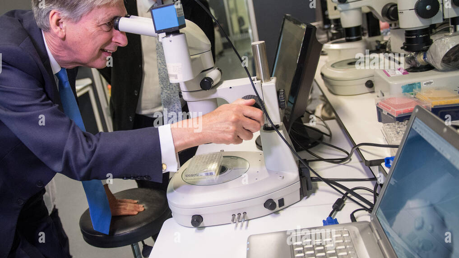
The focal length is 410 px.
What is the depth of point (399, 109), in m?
1.26
